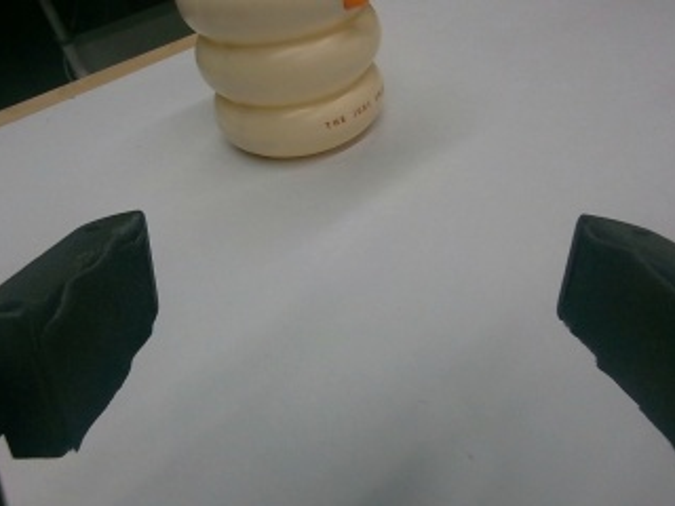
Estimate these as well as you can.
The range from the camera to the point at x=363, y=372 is 6.3 inches.
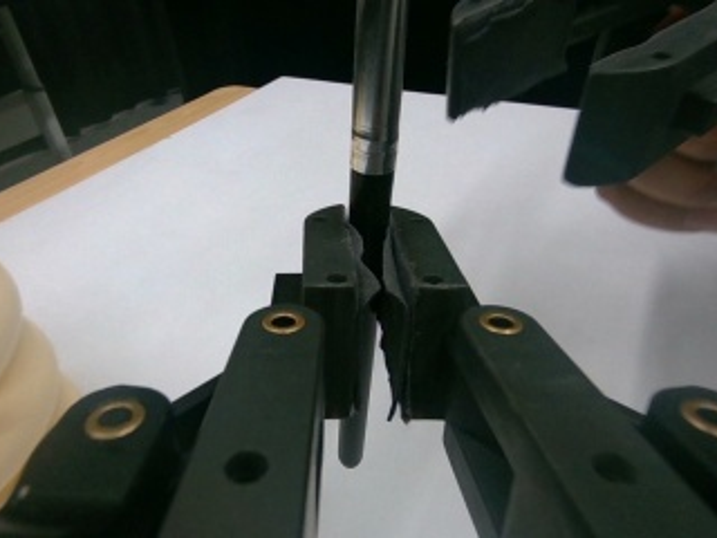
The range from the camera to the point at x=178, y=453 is 2.5 inches.
